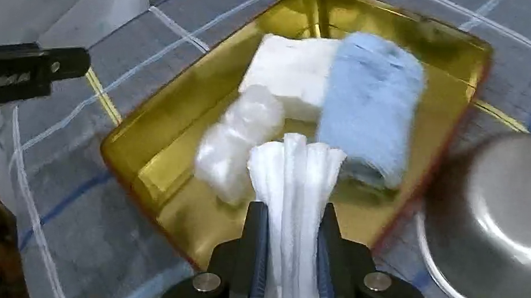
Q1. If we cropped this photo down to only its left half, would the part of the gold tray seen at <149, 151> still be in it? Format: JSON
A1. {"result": "yes"}

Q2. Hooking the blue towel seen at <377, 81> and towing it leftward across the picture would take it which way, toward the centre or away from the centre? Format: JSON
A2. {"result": "toward the centre"}

